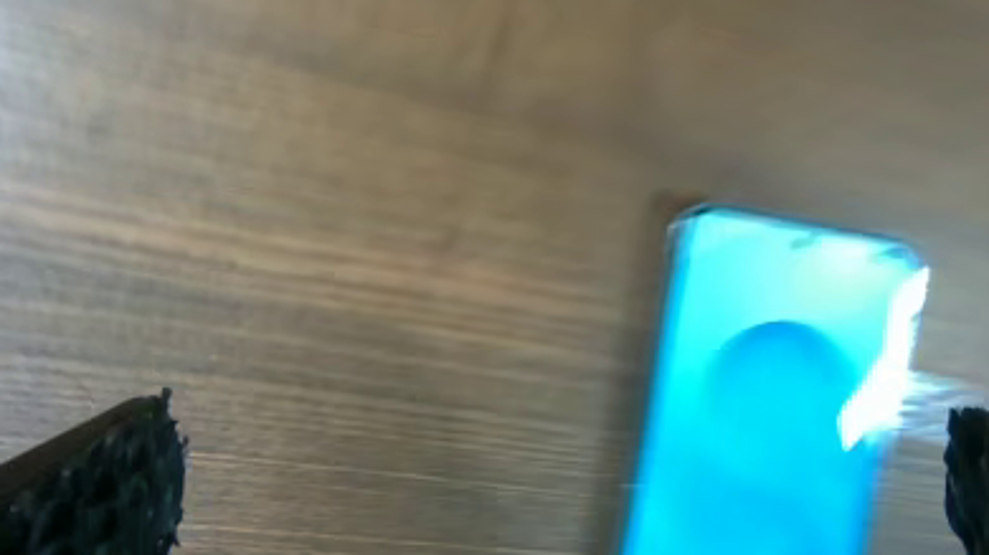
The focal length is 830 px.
claw tip to the phone at (795, 295) distance (mm):
126
